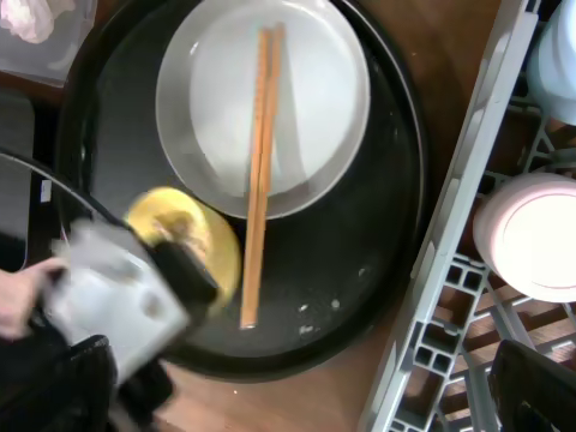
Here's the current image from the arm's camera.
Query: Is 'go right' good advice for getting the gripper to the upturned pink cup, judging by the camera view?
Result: yes
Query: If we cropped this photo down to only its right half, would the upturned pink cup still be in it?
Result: yes
